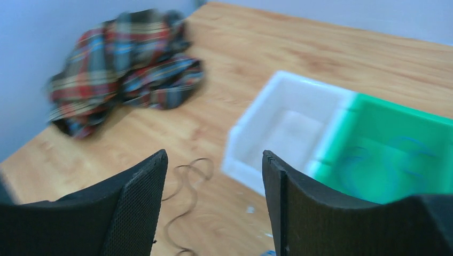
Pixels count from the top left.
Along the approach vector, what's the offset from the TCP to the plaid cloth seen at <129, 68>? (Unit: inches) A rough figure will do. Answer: 12 in
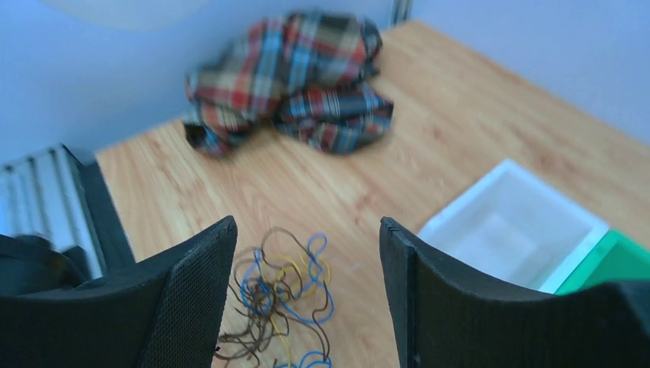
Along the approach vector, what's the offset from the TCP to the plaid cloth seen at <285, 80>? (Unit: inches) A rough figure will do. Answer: 13 in
